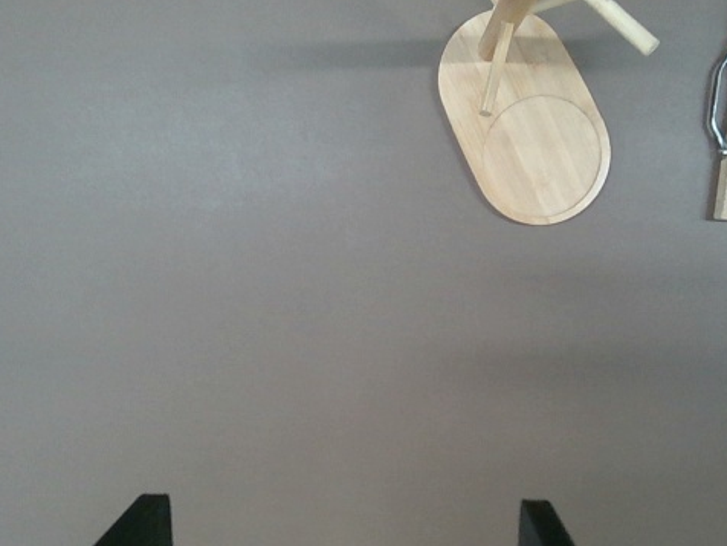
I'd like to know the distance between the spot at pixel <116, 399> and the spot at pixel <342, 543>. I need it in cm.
30.9 cm
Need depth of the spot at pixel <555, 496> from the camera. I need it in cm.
65.1 cm
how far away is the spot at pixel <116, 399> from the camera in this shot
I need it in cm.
67.4 cm
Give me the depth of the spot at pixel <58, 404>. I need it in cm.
68.0 cm
